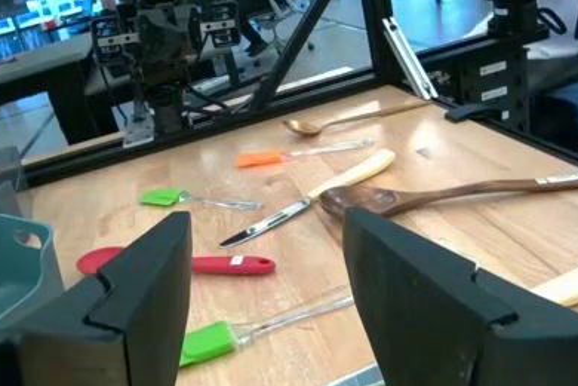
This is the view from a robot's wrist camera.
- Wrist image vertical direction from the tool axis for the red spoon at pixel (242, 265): Down
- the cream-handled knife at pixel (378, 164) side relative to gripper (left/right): Right
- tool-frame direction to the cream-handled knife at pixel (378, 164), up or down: Down
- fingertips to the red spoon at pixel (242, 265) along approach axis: 0.247m
